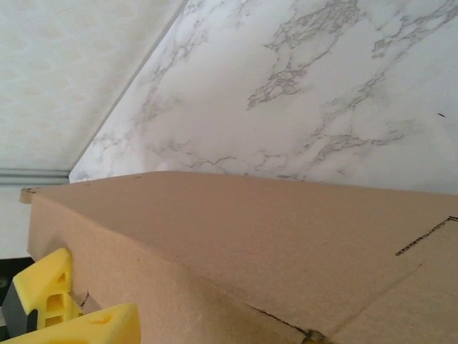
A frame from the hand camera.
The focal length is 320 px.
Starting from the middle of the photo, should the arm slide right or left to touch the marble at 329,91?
right

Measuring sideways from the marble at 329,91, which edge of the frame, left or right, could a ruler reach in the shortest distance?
right

